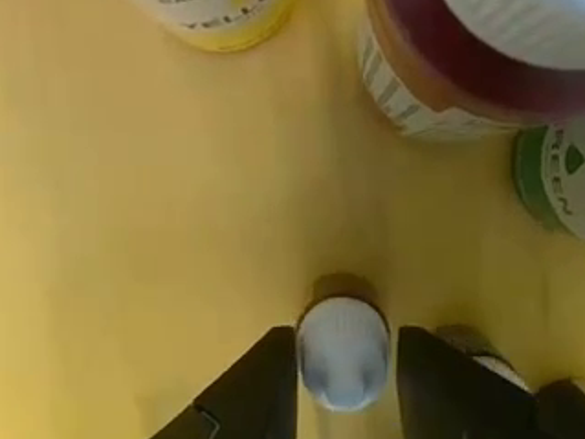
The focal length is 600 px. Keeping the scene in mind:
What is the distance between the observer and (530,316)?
0.446ft

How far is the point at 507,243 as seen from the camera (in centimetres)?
13.5

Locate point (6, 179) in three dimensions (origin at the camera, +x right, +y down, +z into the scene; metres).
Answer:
(-0.068, -0.009, 0.143)

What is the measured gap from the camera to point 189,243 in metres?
0.14

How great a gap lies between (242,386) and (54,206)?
84mm

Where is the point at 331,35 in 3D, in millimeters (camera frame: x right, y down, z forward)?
(8, -40, 134)

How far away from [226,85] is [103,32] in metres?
0.03

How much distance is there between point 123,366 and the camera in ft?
0.47

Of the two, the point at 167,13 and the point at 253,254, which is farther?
the point at 253,254

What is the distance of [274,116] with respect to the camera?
0.14 m

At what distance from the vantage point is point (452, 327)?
13.7 centimetres

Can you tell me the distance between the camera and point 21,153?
5.59 inches

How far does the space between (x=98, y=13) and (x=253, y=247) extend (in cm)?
6.3

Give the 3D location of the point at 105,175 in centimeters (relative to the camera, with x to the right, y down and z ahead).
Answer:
(-4.4, -1.0, 14.1)

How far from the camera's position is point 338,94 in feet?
0.44

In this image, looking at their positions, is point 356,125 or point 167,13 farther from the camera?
point 356,125

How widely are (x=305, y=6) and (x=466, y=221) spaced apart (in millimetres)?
59

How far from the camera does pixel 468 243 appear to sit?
0.14 meters

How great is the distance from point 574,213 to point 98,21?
10.8cm

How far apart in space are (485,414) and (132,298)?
0.310 feet
